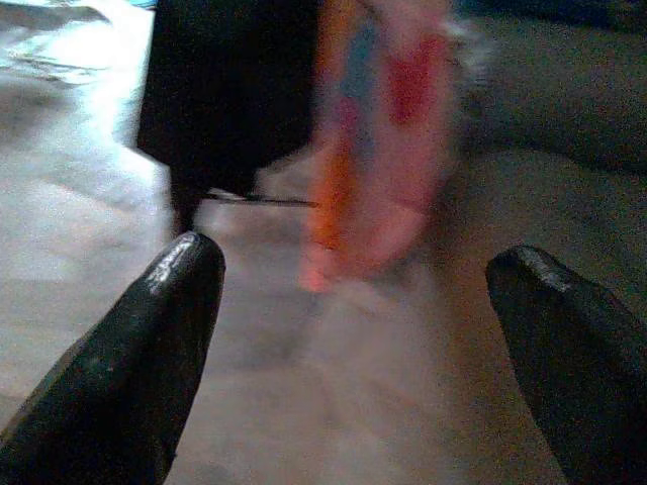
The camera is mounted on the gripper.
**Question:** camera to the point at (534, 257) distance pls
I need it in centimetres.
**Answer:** It's about 8.9cm away.

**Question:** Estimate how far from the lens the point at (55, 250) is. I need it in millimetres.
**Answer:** Its depth is about 991mm.

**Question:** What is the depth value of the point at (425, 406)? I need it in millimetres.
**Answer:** 802mm from the camera.

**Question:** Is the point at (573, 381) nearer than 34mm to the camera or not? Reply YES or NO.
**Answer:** NO

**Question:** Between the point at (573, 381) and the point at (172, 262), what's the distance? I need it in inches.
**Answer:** approx 3.0in

